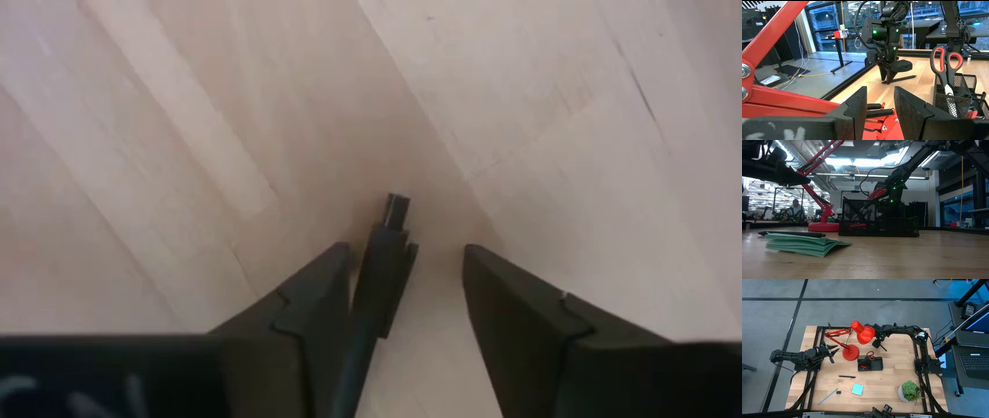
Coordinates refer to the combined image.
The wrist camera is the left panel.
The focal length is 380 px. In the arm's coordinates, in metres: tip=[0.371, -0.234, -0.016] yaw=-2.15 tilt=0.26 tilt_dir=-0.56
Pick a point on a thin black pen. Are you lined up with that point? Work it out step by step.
Thin black pen: pixel (388, 251)
Going straight down, the gripper lands at: (406, 272)
Error right in the image ≈ -0.005 m
Error up in the image ≈ 0.008 m
Image right, in the arm's axes = (cos(yaw), sin(yaw)) = (cos(-2.15), sin(-2.15)) = (-0.547, -0.837)
Image up, in the arm's axes = (-sin(yaw), cos(yaw)) = (0.837, -0.547)
Move = error right * image right + error up * image up = -0.005 * (-0.547, -0.837) + 0.008 * (0.837, -0.547) = (0.009, 0.000) m
Goal = tip + move = (0.371, -0.234) + (0.009, 0.000) = (0.380, -0.234) m
Distance to move = sqrt(0.009^2 + 0.000^2) = 0.009 m
Lined up (within 0.02 m)? 0.009 < 0.02, so yes
